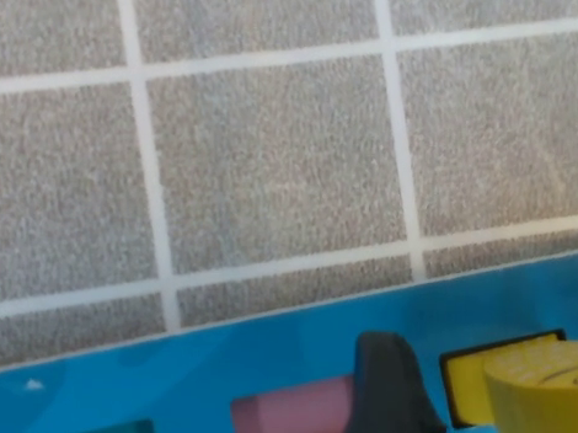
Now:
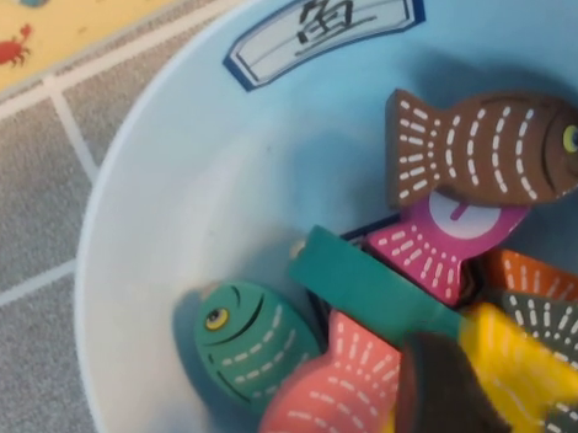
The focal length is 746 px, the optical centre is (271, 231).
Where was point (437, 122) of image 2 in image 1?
out of view
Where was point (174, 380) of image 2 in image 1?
out of view
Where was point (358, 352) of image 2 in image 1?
out of view
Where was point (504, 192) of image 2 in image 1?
out of view
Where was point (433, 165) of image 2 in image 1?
out of view
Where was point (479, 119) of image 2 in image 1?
out of view
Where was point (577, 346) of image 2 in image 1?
out of view
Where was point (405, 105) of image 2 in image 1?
out of view
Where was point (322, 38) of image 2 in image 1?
out of view
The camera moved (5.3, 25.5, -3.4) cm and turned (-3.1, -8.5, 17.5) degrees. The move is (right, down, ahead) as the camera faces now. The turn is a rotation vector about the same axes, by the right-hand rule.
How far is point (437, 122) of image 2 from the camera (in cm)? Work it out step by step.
Same point in image 1: out of view, so can't triangulate
Depth: about 14.5 cm
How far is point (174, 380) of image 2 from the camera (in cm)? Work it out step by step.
Same point in image 1: out of view, so can't triangulate
Depth: about 15.3 cm
